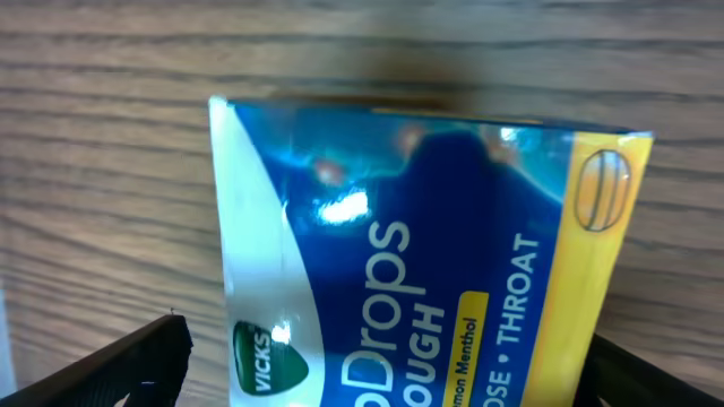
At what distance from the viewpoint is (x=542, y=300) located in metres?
0.068

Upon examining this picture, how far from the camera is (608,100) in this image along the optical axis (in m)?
0.088

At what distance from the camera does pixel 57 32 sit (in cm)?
10.3

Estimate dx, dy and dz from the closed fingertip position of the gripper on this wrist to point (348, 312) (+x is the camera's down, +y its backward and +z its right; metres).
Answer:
(-0.013, 0.021, -0.002)

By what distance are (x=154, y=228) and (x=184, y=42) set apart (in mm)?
57

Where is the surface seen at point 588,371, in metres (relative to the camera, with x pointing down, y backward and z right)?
(0.035, -0.074, 0.047)

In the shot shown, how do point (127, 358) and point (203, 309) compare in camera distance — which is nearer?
point (127, 358)

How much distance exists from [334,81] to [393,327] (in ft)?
0.205

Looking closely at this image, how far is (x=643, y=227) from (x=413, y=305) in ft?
0.224

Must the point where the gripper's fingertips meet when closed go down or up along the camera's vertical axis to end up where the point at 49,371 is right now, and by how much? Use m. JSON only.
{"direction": "down", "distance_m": 0.030}

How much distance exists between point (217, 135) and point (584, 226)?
0.069m

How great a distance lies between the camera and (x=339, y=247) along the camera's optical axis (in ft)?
0.232

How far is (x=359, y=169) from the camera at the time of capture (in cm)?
6.7

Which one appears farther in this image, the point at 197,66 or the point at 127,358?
the point at 197,66

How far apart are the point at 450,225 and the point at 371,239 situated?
0.58 inches

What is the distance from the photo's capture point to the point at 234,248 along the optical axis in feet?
0.245

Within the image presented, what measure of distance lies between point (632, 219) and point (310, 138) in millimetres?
86

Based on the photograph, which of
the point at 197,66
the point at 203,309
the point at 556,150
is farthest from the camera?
the point at 203,309

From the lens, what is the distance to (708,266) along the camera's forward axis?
0.310ft

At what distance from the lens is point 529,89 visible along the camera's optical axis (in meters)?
0.090

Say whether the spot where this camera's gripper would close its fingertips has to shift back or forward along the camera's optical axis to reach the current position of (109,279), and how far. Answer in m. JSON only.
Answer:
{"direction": "forward", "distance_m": 0.028}

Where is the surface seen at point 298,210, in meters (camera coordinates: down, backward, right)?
(0.002, -0.070, -0.012)

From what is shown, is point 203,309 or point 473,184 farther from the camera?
point 203,309

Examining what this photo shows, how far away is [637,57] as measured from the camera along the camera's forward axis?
0.085 meters

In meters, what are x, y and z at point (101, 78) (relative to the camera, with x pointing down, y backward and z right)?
(-0.036, -0.105, -0.074)

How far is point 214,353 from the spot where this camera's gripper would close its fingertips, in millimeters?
60

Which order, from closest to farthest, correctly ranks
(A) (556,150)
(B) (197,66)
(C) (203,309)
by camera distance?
(A) (556,150) → (B) (197,66) → (C) (203,309)
